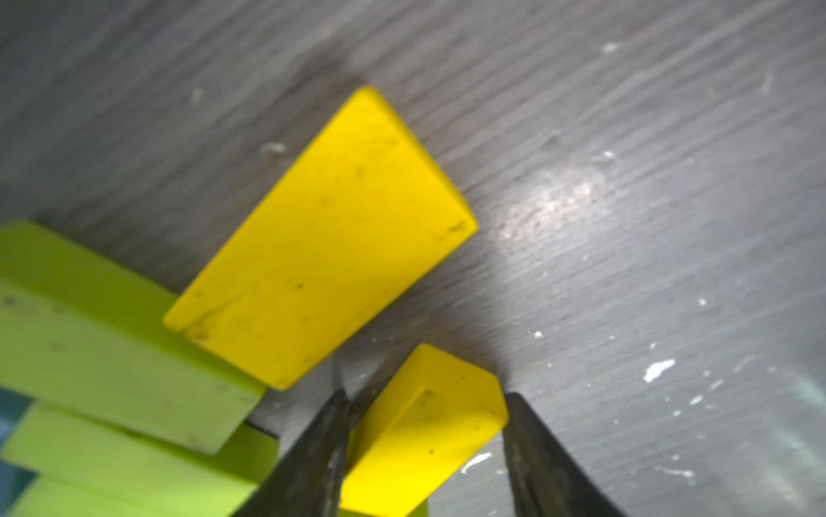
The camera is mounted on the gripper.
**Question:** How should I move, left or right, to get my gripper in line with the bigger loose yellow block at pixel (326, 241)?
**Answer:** Left

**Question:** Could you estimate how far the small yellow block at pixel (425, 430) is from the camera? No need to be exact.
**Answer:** About 8 cm

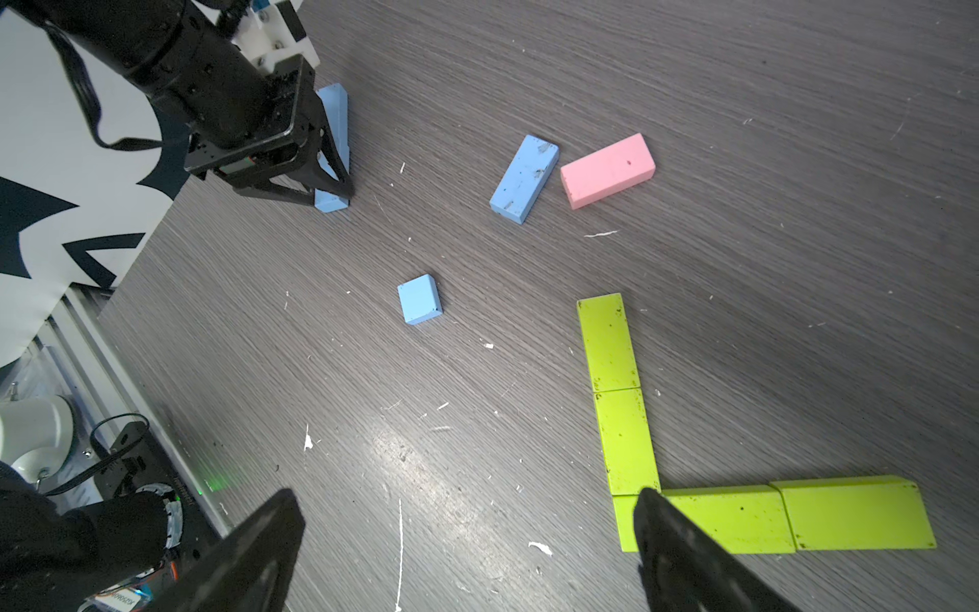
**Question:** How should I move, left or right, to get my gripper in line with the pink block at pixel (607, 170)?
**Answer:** Right

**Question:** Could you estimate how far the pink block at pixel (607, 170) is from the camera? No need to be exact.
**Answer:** About 25 cm

